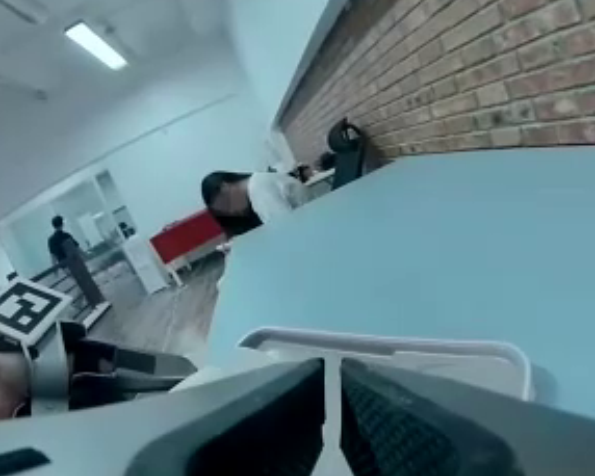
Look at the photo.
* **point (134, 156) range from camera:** 4.14 m
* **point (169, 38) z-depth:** 3.63 m
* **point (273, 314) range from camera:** 0.49 m
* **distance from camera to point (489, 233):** 0.40 m
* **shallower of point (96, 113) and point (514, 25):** point (514, 25)
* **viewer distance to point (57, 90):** 3.75 m
